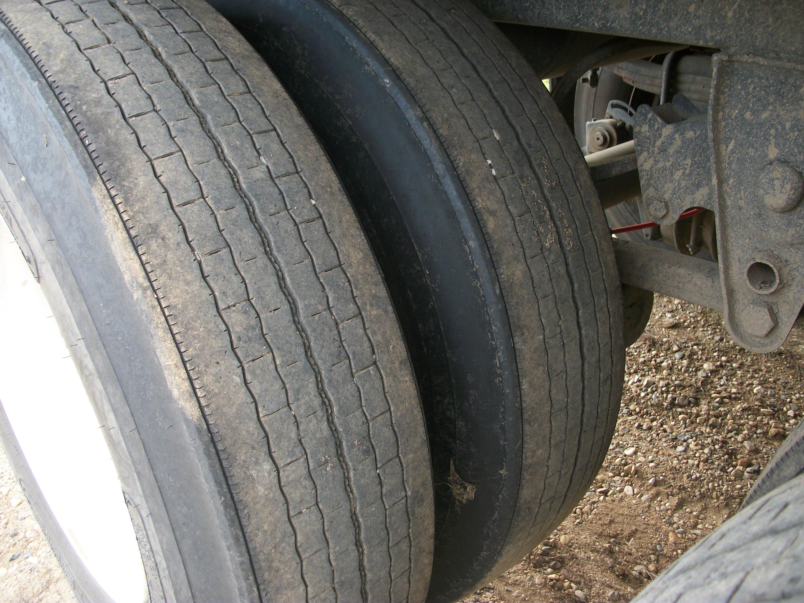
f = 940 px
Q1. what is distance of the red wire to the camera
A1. 4.7 ft.

